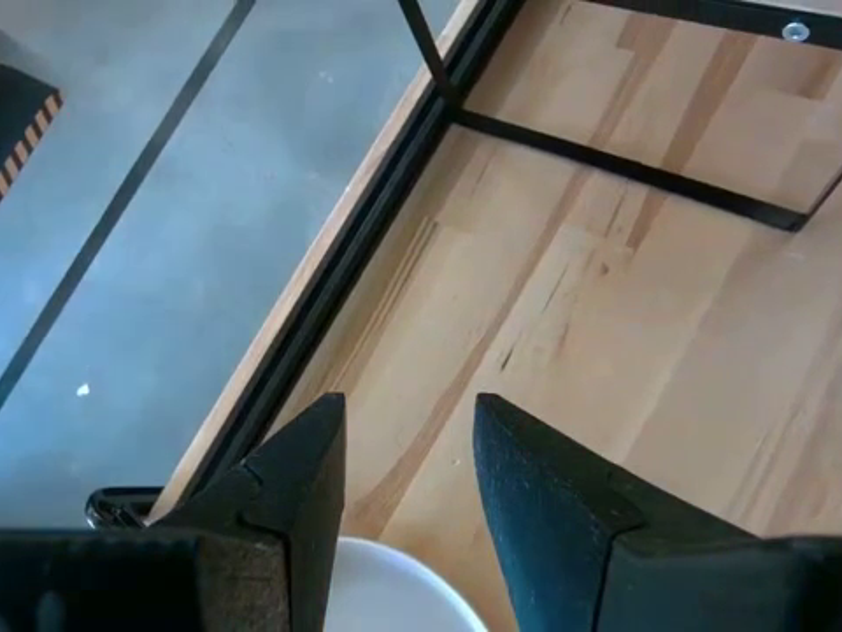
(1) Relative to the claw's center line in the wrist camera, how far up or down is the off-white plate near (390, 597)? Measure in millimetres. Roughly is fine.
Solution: 190 down
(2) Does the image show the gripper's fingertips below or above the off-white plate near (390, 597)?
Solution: above
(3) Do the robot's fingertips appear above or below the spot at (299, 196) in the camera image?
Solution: below
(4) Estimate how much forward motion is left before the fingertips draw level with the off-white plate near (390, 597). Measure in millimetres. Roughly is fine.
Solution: 140
